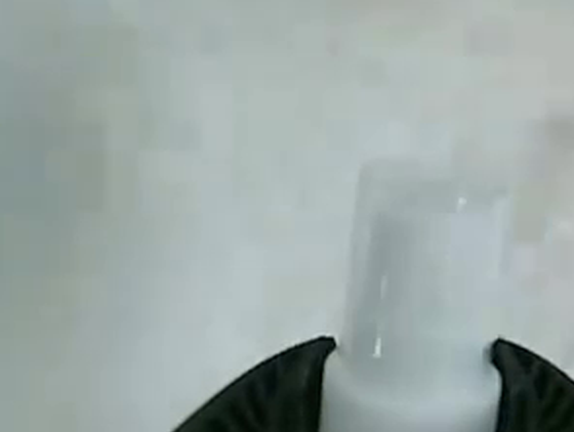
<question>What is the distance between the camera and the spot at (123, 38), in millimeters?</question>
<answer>~195 millimeters</answer>
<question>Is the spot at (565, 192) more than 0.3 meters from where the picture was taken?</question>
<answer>No</answer>
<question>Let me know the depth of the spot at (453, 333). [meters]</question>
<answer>~0.12 meters</answer>
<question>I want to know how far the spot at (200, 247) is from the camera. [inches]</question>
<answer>~8 inches</answer>
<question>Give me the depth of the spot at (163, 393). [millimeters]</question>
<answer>~211 millimeters</answer>
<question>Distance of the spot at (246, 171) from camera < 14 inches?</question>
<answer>Yes</answer>
